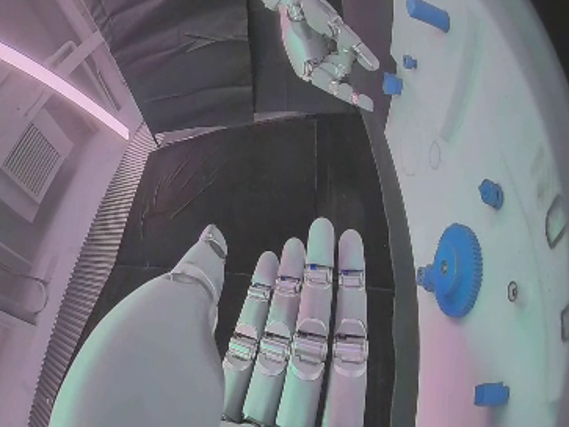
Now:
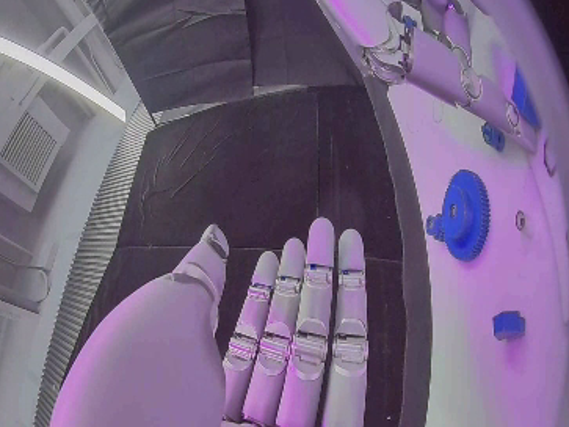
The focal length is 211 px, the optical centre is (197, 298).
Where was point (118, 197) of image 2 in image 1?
[118, 214]
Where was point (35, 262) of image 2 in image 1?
[34, 273]
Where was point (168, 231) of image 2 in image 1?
[166, 253]
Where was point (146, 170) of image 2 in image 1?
[147, 190]
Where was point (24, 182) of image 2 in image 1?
[26, 193]
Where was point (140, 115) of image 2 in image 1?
[143, 134]
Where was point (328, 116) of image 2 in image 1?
[326, 144]
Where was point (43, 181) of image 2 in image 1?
[45, 193]
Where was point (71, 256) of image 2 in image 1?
[69, 270]
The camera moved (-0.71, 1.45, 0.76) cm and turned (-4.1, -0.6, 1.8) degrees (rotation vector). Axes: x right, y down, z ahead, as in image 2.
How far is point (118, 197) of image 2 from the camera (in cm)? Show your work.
In image 1: (118, 214)
Lens distortion: too large to triangulate
Depth by eye ≈ 147.7 cm
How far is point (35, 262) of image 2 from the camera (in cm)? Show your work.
In image 1: (34, 273)
Lens distortion: too large to triangulate
Depth by eye ≈ 177.6 cm
